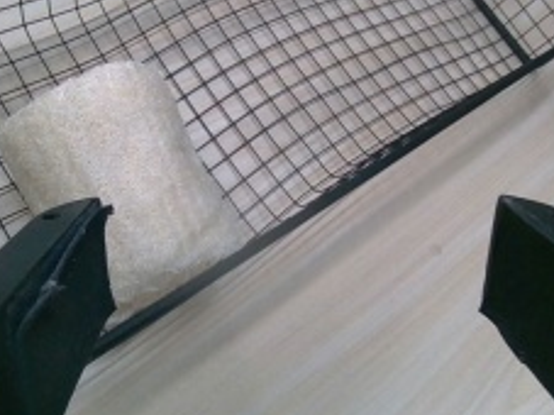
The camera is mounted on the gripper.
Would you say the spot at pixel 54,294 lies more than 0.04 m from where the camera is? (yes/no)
Yes
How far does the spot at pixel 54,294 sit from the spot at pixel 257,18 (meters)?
0.251
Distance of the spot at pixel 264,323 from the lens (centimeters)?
23.5
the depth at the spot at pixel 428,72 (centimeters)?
32.5
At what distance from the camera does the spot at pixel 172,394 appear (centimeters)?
21.1
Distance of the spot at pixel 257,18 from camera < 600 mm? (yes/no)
Yes
